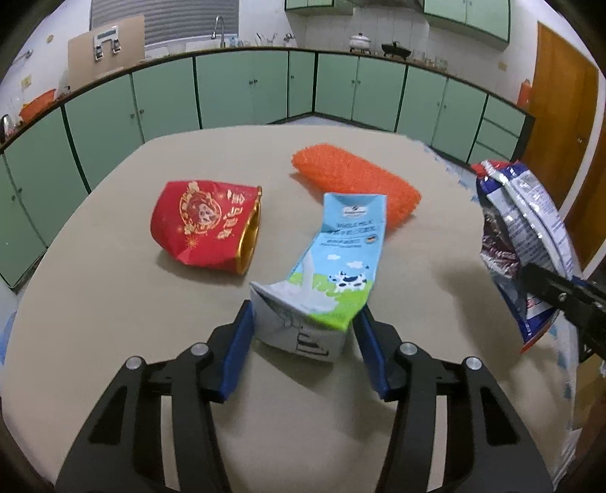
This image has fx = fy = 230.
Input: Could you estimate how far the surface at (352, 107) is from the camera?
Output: I'd estimate 196.5 centimeters.
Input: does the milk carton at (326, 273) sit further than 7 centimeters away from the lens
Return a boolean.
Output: true
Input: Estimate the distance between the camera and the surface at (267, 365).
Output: Close to 11.6 centimeters.
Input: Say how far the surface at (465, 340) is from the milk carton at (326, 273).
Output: 11.0 centimeters
